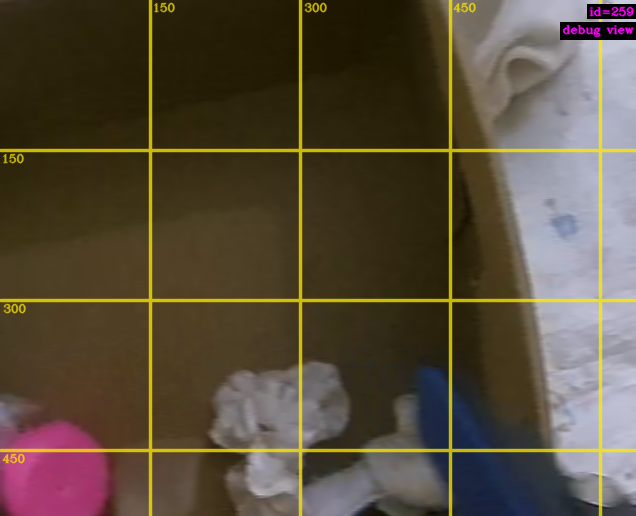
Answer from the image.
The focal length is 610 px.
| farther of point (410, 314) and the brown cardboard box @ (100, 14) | Point (410, 314) |
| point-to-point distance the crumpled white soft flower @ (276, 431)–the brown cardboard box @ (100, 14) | 14.5 cm |
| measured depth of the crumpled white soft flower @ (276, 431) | 19.1 cm |
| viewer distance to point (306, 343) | 22.2 cm |
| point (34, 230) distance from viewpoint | 24.6 cm |
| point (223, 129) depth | 24.1 cm |
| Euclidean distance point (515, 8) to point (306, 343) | 15.9 cm |
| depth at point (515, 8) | 22.7 cm |
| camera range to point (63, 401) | 22.8 cm |
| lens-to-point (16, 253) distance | 24.6 cm |
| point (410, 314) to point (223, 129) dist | 10.5 cm |
